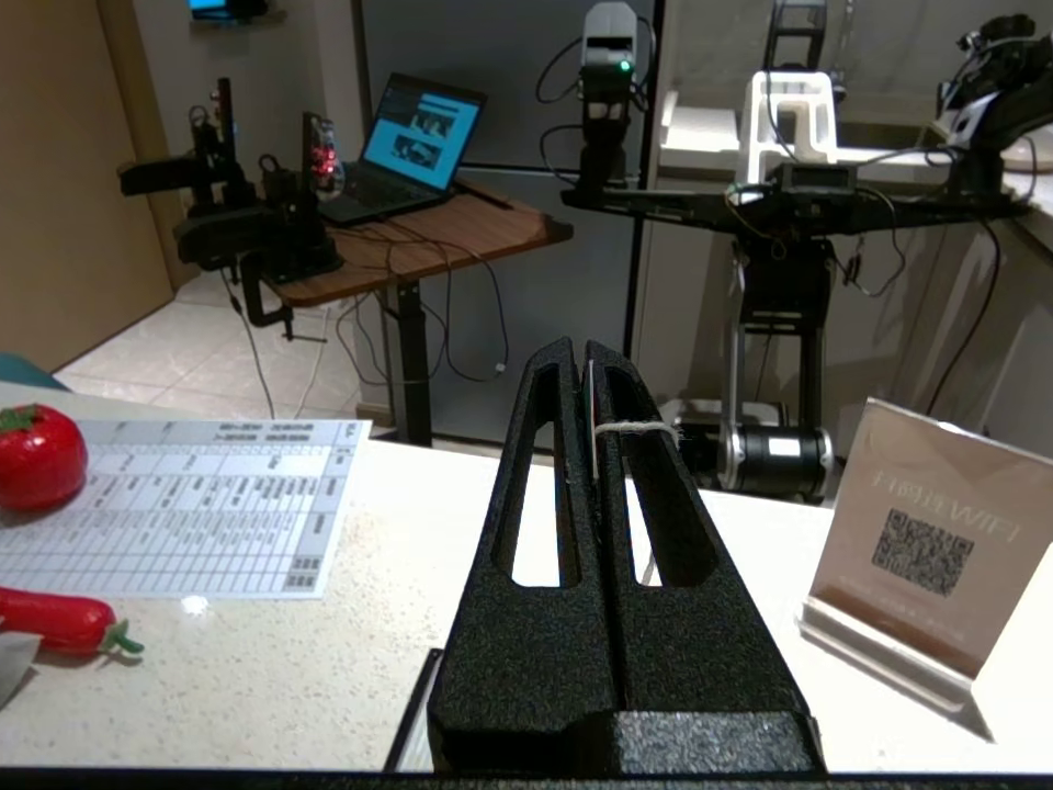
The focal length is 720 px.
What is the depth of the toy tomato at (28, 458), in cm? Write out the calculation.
True size ≈ 8.4 cm
Opposite edges: (3, 408), (54, 510)
Size in pixels = √((54 − 3)² + (510 − 408)²) = 114 px
Depth = focal length × true size ÷ size in pixels = 720 × 8.4 ÷ 114 = 53.1 cm
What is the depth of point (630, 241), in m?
1.74
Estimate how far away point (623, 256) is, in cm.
176.5
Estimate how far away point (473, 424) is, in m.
2.13
